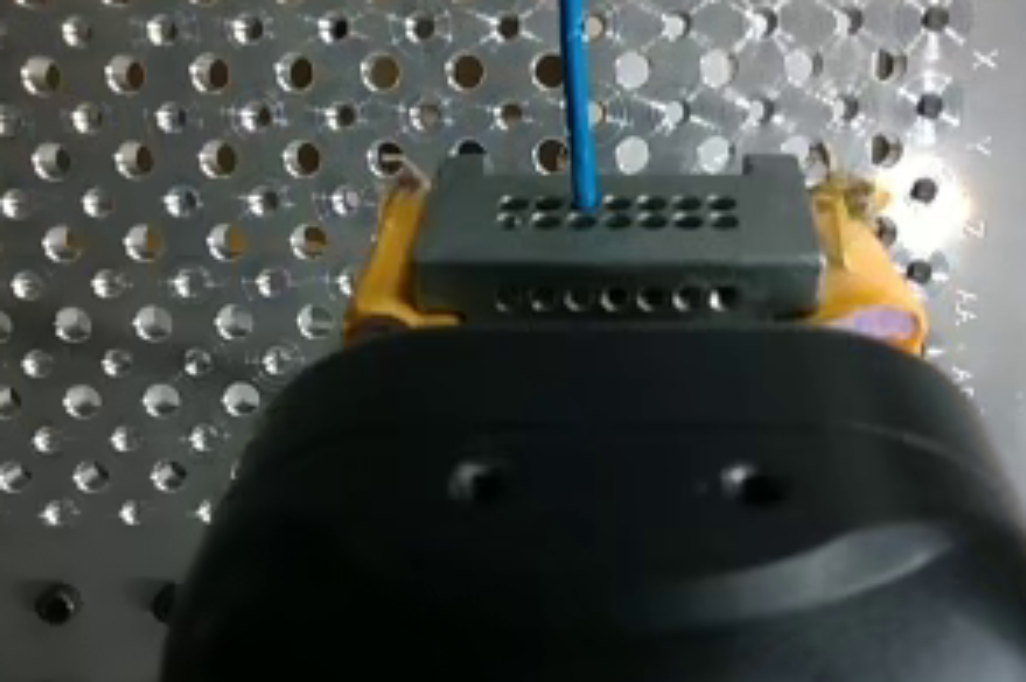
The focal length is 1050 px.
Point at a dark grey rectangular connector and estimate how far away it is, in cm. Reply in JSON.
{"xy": [698, 246], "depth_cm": 12.2}
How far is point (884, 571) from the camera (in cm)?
7.2
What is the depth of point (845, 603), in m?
0.07
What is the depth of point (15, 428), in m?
0.27
